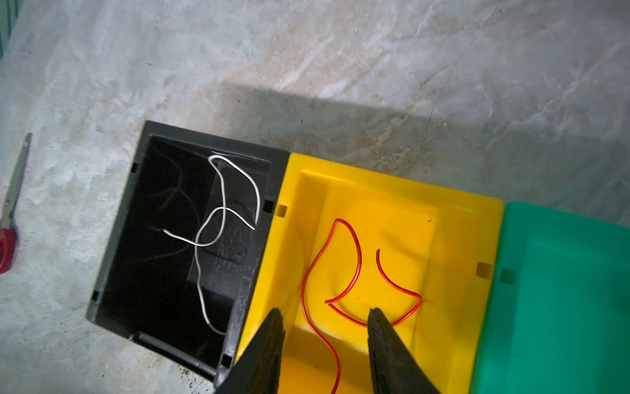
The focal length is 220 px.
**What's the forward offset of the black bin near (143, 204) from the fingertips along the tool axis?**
8.8cm.

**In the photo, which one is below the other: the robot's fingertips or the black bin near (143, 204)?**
The robot's fingertips.

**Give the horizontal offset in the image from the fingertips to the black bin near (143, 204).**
Left by 13.7cm.

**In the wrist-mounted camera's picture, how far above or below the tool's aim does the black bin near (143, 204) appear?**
Up by 0.4cm.

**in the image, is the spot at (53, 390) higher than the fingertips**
No.

